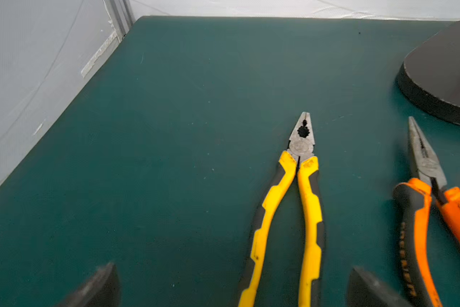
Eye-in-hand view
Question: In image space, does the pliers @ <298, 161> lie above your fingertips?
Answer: yes

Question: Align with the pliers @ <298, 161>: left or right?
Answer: right

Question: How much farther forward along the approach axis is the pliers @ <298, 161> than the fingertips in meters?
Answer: 0.117

